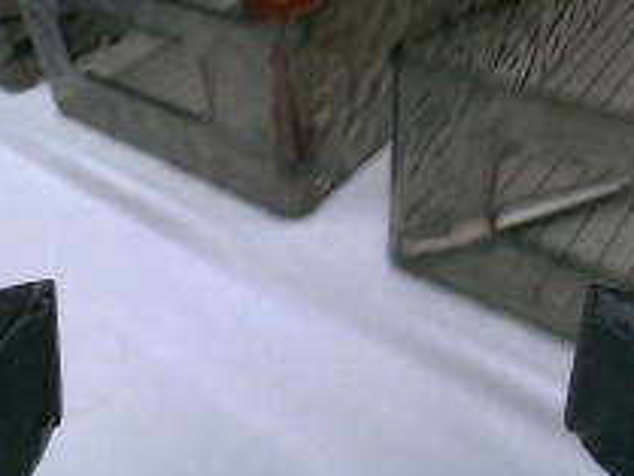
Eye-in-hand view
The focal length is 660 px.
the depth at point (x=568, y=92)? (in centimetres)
30.2 cm.
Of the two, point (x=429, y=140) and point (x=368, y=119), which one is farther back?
Point (x=368, y=119).
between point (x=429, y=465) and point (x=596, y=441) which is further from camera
Point (x=429, y=465).
